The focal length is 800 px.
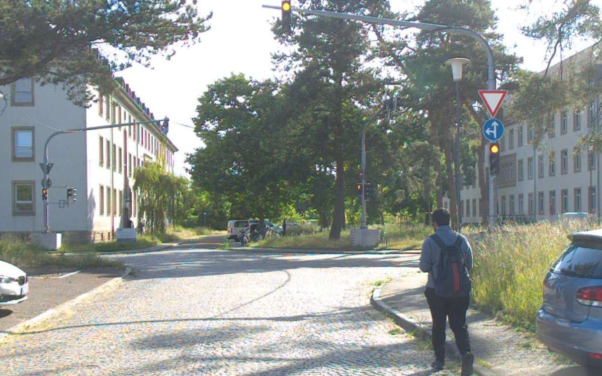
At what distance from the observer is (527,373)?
8419 millimetres

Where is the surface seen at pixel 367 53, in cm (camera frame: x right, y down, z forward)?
(374, -724, 4570)

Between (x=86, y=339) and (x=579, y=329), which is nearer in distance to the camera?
(x=579, y=329)

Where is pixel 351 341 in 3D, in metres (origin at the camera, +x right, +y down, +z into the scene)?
(0.67, 1.94, 10.54)

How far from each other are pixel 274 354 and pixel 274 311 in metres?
4.64

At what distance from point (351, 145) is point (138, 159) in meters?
37.8

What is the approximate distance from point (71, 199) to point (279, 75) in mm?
15214

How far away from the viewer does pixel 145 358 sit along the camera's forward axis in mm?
9442

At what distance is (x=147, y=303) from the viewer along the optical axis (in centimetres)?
1610

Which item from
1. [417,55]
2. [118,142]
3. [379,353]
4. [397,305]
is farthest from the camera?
[118,142]

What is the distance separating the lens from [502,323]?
37.2 feet

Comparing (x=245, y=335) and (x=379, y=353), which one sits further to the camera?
(x=245, y=335)

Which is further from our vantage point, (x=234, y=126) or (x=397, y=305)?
(x=234, y=126)

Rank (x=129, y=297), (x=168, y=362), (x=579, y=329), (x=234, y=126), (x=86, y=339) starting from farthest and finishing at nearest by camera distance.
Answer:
(x=234, y=126)
(x=129, y=297)
(x=86, y=339)
(x=168, y=362)
(x=579, y=329)

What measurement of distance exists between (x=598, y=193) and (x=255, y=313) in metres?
58.7

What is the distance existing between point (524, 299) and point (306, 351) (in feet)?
11.5

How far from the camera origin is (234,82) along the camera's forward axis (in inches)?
2555

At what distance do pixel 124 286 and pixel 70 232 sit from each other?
34.0 meters

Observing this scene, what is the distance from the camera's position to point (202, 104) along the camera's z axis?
63983 mm

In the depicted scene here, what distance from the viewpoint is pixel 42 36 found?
23.8m

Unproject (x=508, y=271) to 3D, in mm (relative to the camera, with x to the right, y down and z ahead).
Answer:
(3186, 1225, 12235)

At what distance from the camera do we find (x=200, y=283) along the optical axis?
2131cm

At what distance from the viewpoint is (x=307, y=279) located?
2205 centimetres
